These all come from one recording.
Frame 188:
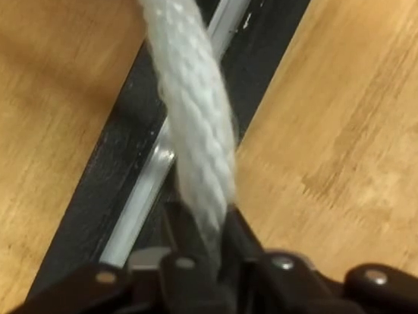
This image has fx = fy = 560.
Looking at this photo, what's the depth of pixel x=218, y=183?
roughly 16.1 centimetres

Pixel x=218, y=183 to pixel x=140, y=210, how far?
roughly 13.8 centimetres

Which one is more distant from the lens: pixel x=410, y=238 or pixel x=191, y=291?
pixel x=410, y=238

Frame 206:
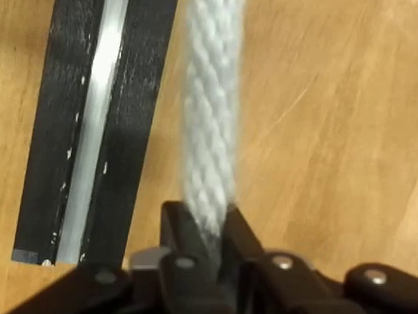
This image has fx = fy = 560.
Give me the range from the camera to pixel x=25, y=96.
roughly 36.2 centimetres

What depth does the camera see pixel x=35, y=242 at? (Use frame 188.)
roughly 34.0 centimetres

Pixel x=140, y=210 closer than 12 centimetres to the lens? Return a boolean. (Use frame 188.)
false

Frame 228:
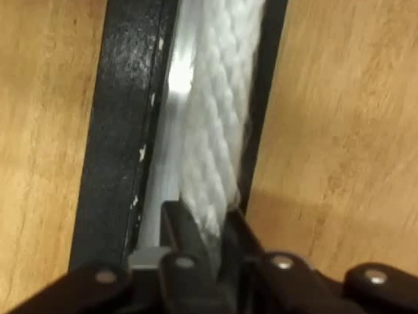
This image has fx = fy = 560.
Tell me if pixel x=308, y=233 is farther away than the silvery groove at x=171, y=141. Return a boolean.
true

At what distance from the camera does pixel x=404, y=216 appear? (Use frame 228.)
roughly 28.2 centimetres

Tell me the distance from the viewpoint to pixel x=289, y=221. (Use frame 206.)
roughly 41.0 centimetres

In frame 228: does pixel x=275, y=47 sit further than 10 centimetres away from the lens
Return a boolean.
true

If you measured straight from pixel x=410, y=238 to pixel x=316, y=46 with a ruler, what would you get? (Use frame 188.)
roughly 13.1 centimetres

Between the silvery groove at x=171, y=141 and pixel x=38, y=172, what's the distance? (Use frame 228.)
roughly 9.4 centimetres

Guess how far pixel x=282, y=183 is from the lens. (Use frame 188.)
roughly 35.6 centimetres

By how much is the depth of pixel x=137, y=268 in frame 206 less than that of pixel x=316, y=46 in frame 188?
22.0 centimetres

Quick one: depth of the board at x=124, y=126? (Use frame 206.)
roughly 32.2 centimetres

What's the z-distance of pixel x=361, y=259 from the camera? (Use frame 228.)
roughly 28.4 centimetres

